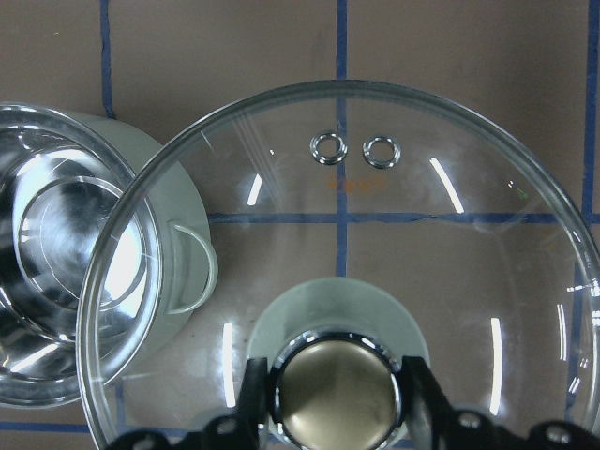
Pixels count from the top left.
For this image, is the camera closer to the spot at pixel (156,92) or not, when compared with the gold-beige knob at (336,397)?
Answer:
no
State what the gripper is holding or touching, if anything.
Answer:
The knob of the glass lid.
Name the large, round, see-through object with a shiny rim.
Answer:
A glass lid.
Which one's nearer, the spot at pixel (355,310) or the spot at pixel (476,390)?
Answer:
the spot at pixel (355,310)
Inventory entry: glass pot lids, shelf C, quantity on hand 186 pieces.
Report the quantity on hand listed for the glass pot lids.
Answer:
The entry lists 186 pieces on hand.
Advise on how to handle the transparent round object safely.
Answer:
Keep a firm grip on its knob and set it down gently, since glass can break.
